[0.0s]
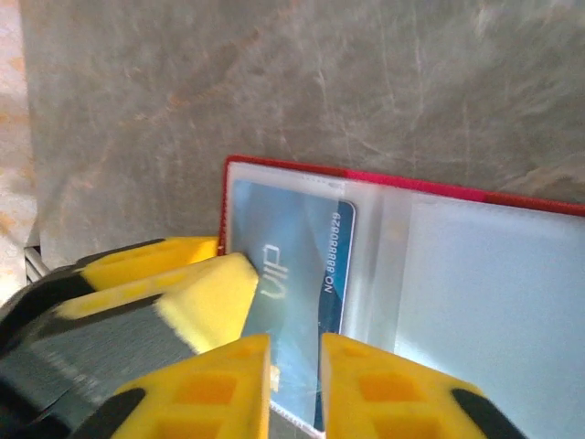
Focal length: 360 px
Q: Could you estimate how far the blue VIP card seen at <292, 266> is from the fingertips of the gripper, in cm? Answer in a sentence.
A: From the end effector fingertips to the blue VIP card seen at <292, 266> it is 3.7 cm.
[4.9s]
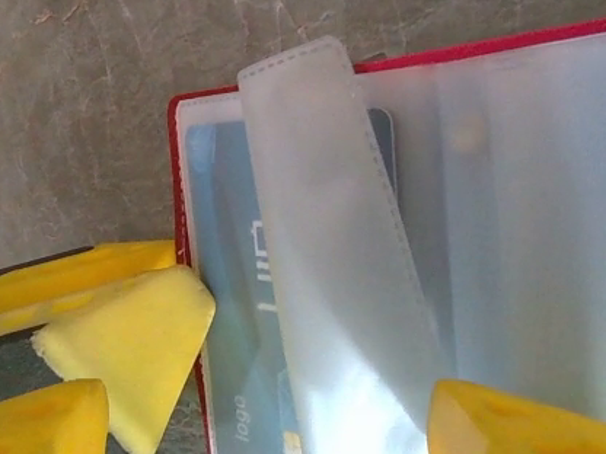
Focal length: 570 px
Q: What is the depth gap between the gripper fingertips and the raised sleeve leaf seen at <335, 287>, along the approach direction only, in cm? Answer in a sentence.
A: The gripper's remaining advance to be level with the raised sleeve leaf seen at <335, 287> is 1.4 cm.
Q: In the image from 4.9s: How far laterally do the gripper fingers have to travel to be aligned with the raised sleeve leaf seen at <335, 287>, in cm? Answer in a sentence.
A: Measured left/right from the fingertips, the raised sleeve leaf seen at <335, 287> sits 1.1 cm right.
